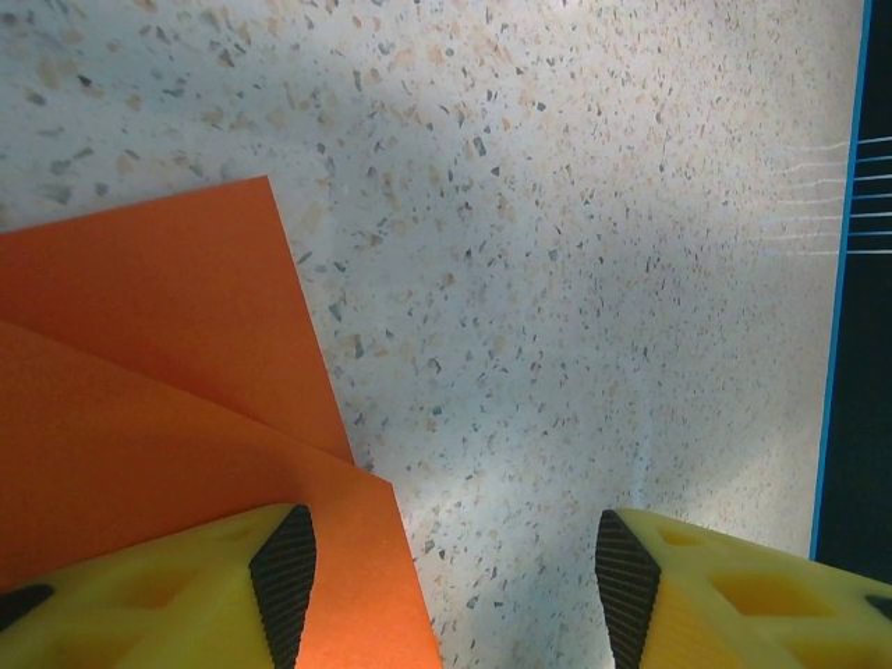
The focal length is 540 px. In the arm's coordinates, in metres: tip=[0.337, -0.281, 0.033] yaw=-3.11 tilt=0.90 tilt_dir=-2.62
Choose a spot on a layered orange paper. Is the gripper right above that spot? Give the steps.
Layered orange paper: pixel (169, 404)
Where the gripper would land: (379, 501)
Offset right in the picture ≈ -0.038 m
Offset up in the picture ≈ 0.026 m
Picture right, in the arm's axes = (cos(yaw), sin(yaw)) = (cos(-3.11), sin(-3.11)) = (-1.000, -0.032)
Picture up, in the arm's axes = (-sin(yaw), cos(yaw)) = (0.032, -1.000)
Move = offset right × picture right + offset up × picture up = -0.038 × (-1.000, -0.032) + 0.026 × (0.032, -1.000) = (0.039, -0.025) m
Goal = tip + move = (0.337, -0.281) + (0.039, -0.025) = (0.376, -0.306) m
Distance to move = √(0.039² + (-0.025)²) = 0.046 m
Lined up (within 0.02 m)? 0.046 ≥ 0.02, so no
